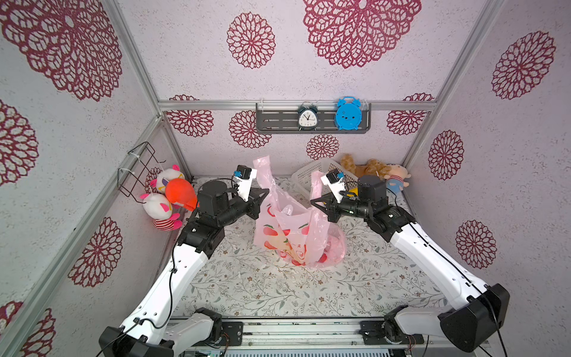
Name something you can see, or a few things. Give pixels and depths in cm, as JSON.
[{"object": "white plush toy yellow glasses", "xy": [165, 175], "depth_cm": 97.2}, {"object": "white pink striped plush toy", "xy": [156, 206], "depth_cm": 83.9}, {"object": "dark green alarm clock", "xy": [307, 118], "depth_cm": 91.8}, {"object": "blue alarm clock", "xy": [348, 113], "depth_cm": 91.5}]
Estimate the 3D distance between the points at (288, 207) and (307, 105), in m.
0.508
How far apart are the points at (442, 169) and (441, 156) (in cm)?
5.9
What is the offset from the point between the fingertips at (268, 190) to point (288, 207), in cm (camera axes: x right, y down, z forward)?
6.2, 5.0, -3.1
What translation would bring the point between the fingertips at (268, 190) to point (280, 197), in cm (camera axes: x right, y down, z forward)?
3.7, 2.1, 7.4
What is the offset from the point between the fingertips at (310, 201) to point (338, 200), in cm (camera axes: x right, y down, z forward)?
7.3, -0.5, -7.1
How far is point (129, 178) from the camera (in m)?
0.760
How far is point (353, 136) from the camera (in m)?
1.101
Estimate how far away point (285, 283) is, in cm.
86.7
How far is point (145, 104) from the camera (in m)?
0.892
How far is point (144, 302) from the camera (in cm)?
41.3
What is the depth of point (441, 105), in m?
0.931
